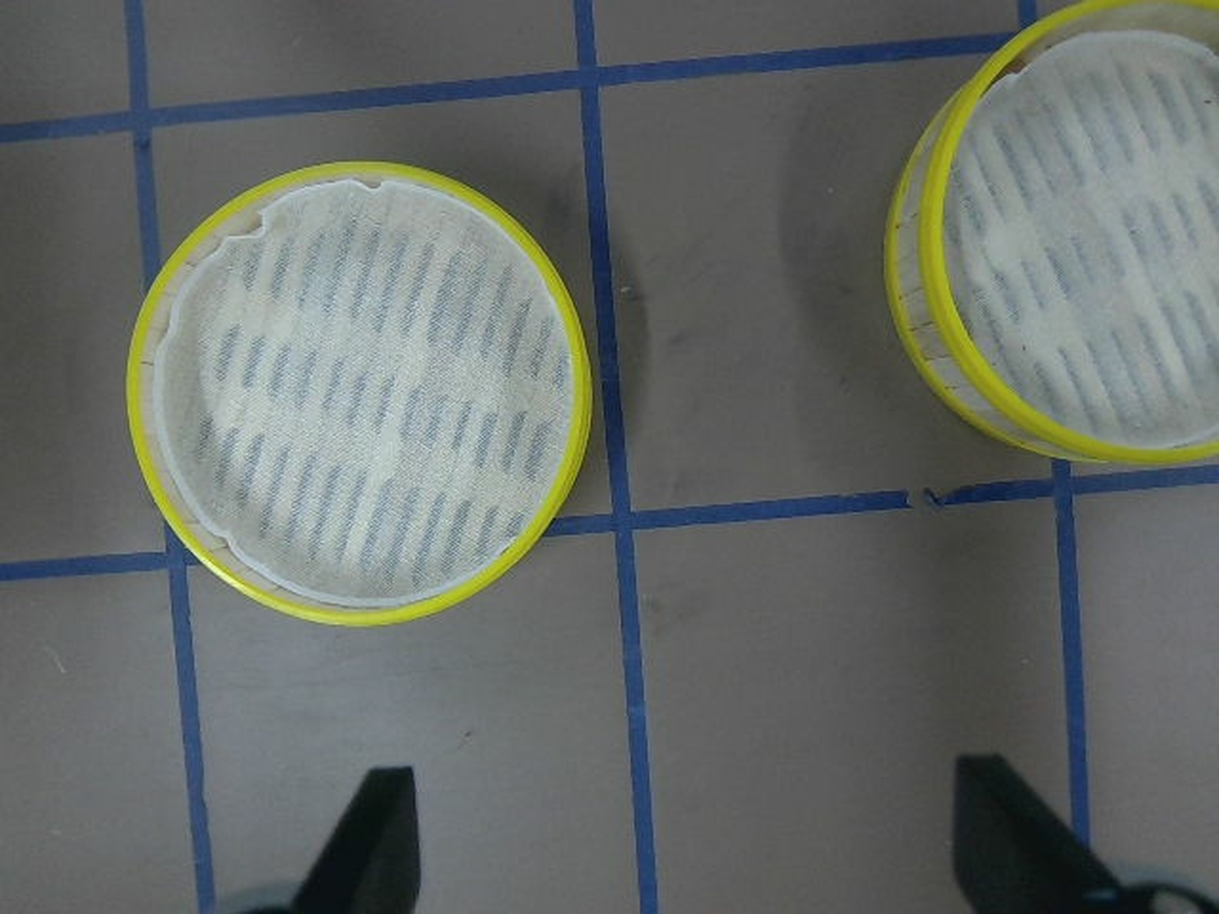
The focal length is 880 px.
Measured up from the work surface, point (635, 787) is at 0cm.
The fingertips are 32cm off the work surface.
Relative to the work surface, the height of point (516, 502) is 3cm.
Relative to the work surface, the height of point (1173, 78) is 2cm.
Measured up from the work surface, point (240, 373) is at 4cm.
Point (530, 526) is 5cm above the work surface.
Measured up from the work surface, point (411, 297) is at 4cm.
